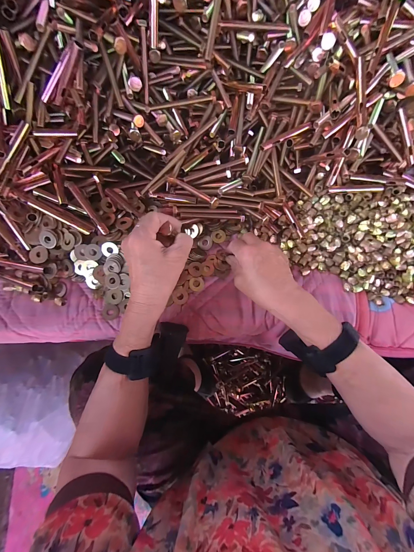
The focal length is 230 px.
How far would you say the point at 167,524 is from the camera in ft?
0.807

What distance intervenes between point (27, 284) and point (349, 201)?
516 mm

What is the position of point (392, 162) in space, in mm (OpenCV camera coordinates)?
(310, -189, 391)

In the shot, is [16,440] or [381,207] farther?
[16,440]

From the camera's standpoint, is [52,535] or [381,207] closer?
[52,535]

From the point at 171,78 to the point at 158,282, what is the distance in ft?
1.090

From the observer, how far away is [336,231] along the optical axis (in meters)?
0.368

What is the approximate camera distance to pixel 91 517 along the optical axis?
0.213m

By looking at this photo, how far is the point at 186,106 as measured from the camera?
384mm

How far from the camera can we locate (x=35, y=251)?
0.347 meters

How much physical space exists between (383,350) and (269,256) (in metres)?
0.254

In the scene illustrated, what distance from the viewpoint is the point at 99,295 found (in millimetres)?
362

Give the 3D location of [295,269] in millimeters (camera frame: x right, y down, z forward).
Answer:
(142, -11, 376)

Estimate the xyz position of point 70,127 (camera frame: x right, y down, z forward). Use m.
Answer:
(-0.205, -0.223, 0.353)

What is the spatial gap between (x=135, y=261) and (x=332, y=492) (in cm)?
31.0

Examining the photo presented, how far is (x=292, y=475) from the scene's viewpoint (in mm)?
278

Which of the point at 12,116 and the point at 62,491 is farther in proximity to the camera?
the point at 12,116

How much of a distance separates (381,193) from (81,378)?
0.535 metres

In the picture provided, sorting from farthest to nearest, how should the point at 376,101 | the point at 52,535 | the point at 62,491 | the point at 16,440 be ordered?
the point at 16,440
the point at 376,101
the point at 62,491
the point at 52,535

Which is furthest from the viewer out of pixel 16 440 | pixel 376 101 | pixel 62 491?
pixel 16 440

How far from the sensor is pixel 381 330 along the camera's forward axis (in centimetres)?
36.2

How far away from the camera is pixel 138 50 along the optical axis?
1.125 ft

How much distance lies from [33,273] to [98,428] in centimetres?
24.4
